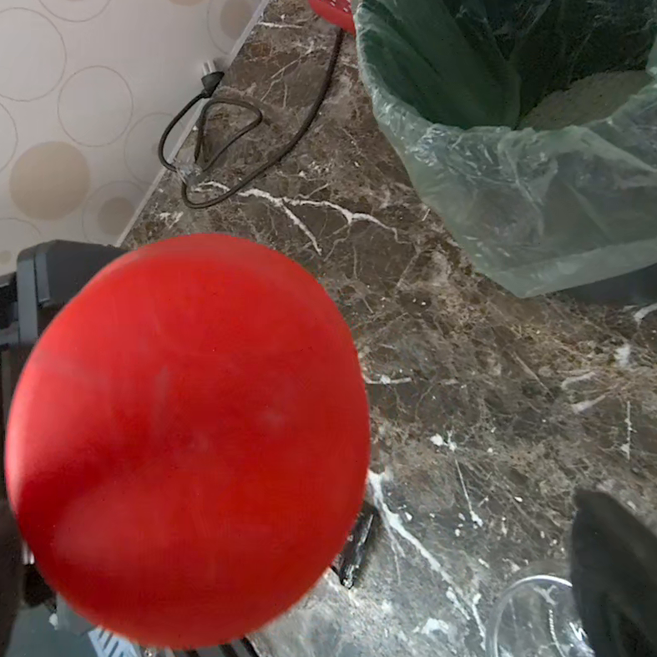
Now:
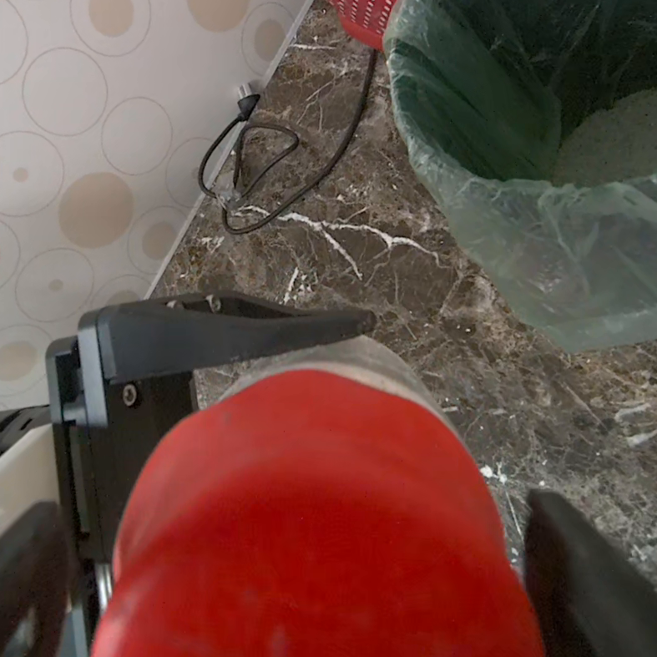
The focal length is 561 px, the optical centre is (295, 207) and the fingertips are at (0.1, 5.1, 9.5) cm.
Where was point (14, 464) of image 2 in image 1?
out of view
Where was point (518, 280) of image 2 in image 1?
[475, 226]
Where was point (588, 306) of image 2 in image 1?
[541, 249]
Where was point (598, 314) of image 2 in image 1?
[551, 256]
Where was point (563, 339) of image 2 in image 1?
[515, 284]
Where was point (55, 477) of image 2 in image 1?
out of view
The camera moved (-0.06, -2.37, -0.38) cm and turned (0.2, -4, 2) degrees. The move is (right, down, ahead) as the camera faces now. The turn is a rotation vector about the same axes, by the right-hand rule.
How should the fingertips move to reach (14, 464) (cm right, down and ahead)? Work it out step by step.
Match in image 1: out of view, so can't triangulate
Estimated depth ≈ 15.6 cm
Right of the camera ≈ -7.8 cm
Down from the camera ≈ 6.7 cm
From the fingertips = (right, down, depth) - fingertips = (-7.8, 6.7, 15.6) - (0.1, 5.1, 9.5) = (-7.9, 1.6, 6.1) cm
Between the fingers? no
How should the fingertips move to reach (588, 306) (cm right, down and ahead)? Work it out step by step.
Match in image 1: (541, 249)
Lens distortion: small
With the camera's turn undone = (541, 249) rotated by (-0.2, 4, -2) degrees = (591, 243)
Disparity in y = 243 - 306 = -63 px
Pixels from centre = 243 - 207 = 36 px
Depth = (focal length × move down - pixels from centre × move ahead) / disparity = (561 × (-2.37) - 36 × (-0.38)) / (-63) = (-1329.57 - (-13.68)) / (-63) = -1315.89 / (-63) = 20.9 cm
Right of the camera ≈ 10.9 cm
Down from the camera ≈ 3.5 cm
From the fingertips = (right, down, depth) - fingertips = (10.9, 3.5, 20.9) - (0.1, 5.1, 9.5) = (10.8, -1.6, 11.4) cm
Between the fingers? no
